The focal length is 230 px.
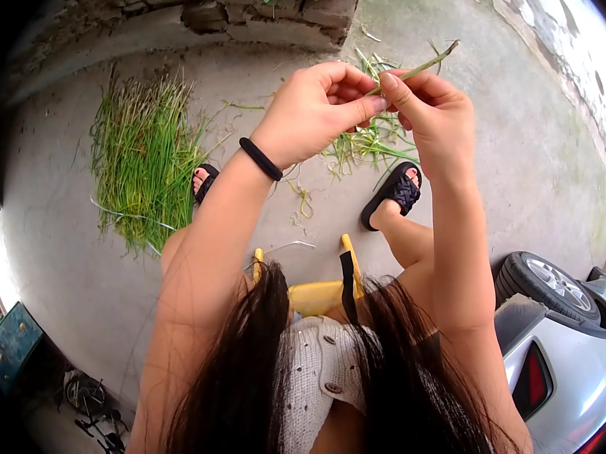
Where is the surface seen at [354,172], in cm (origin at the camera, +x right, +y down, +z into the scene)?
(15.5, -16.8, 68.5)

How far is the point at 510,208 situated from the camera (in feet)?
2.366

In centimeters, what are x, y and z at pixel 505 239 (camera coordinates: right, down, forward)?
(94.3, 5.9, 77.6)

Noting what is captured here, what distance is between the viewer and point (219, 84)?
0.574 meters

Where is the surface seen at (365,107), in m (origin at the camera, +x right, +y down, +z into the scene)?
(0.050, -0.100, 0.169)

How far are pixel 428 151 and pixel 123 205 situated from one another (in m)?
0.919

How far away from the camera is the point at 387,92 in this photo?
0.160 m

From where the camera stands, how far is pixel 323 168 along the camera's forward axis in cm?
67.2

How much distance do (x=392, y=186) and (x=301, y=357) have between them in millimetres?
555

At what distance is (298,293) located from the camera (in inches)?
20.38

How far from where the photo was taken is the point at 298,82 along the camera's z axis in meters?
0.155

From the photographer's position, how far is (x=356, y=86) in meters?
0.178

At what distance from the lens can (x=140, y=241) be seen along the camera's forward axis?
2.477 feet

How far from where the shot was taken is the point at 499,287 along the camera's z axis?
0.704 metres

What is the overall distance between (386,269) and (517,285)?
1.846ft

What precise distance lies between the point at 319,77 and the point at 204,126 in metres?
0.599
